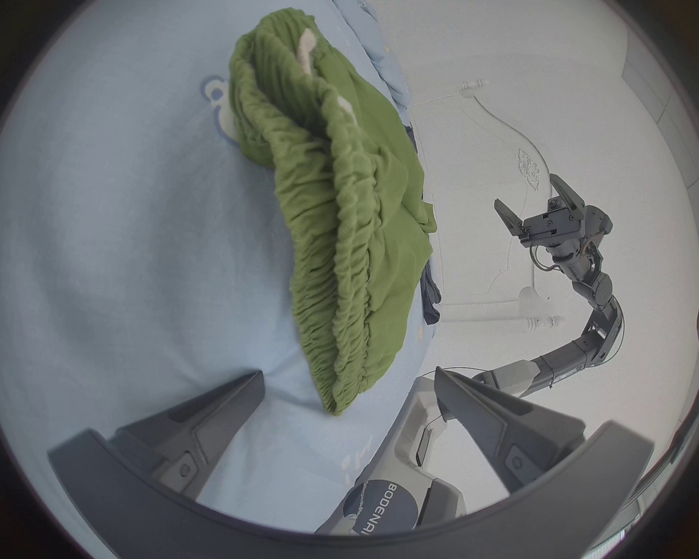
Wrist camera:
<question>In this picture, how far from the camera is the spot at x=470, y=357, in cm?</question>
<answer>about 68.7 cm</answer>
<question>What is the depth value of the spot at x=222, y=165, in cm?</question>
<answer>about 6.3 cm</answer>
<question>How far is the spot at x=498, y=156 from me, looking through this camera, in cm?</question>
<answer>about 65.8 cm</answer>
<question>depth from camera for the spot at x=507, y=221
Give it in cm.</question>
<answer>about 24.6 cm</answer>
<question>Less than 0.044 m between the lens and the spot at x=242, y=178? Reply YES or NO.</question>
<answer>NO</answer>
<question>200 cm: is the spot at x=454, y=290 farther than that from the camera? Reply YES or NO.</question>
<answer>NO</answer>
